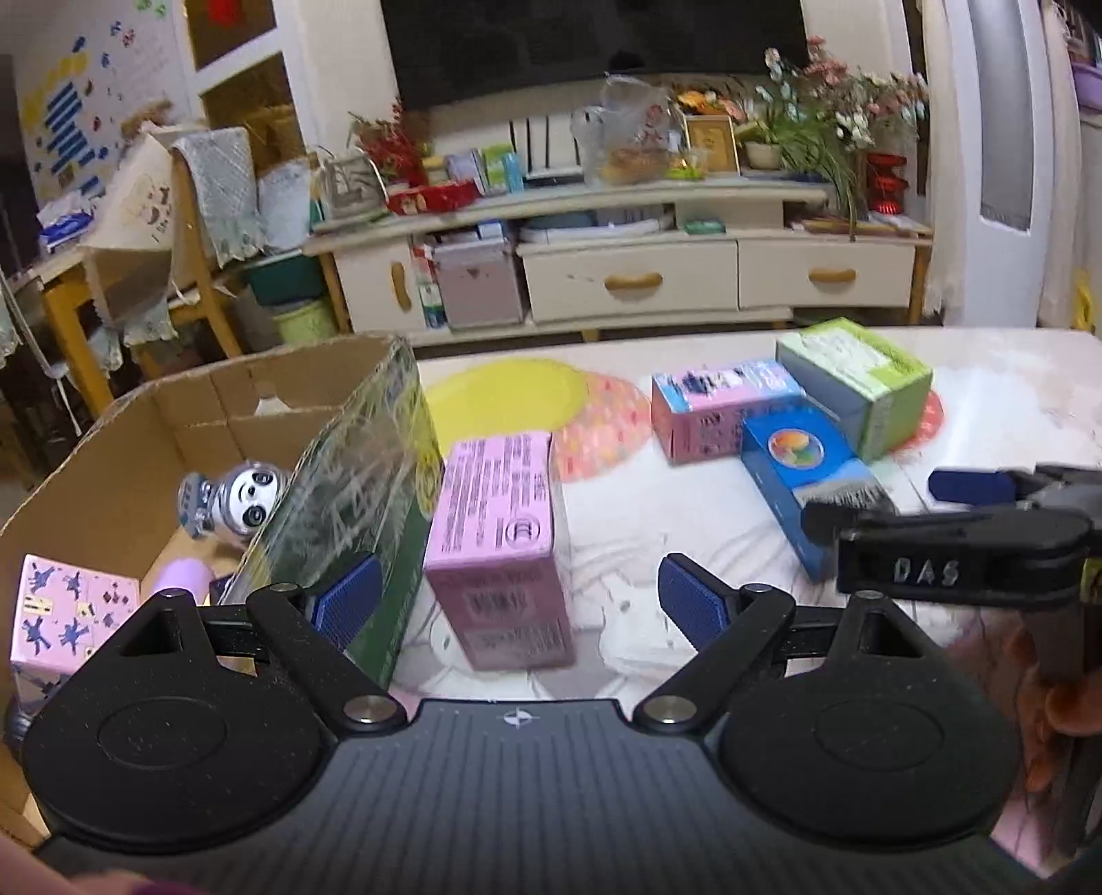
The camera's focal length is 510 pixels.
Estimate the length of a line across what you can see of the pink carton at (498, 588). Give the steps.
Actual size ≈ 9.3 cm
Endpoints: (487, 438), (504, 671)
Size in pixels = √((504 - 487)² + (671 - 438)²) = 234 px
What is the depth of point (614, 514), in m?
0.258
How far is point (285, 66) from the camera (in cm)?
118.6
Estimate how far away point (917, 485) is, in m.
0.221
